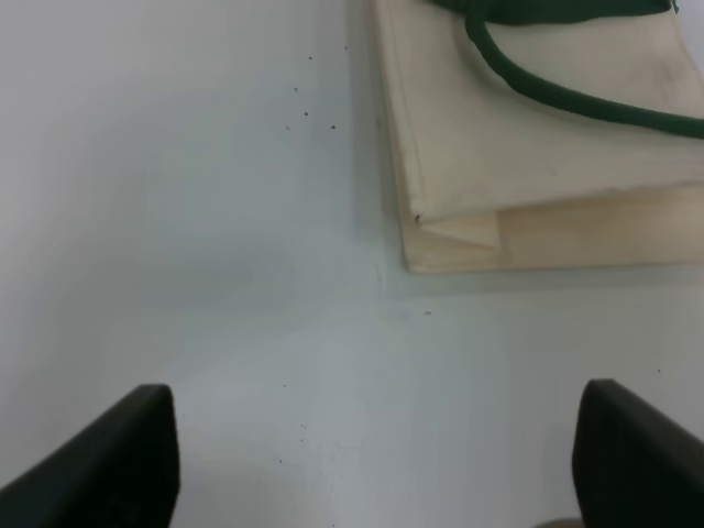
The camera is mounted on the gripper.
What depth does the camera see the surface at (42, 502) at (cm)? -> 8.3 centimeters.
Report the depth value at the surface at (311, 482). In cm, please. -> 34.6 centimeters.
So how far away from us is the surface at (23, 331) in this picture (cm)? -> 39.0 centimeters.
what depth is the surface at (80, 462) at
In cm, please. -> 9.2 centimeters.
Find the real distance, not the image one, between the surface at (239, 333) and the surface at (42, 502). In cm, please. -> 30.9 centimeters.
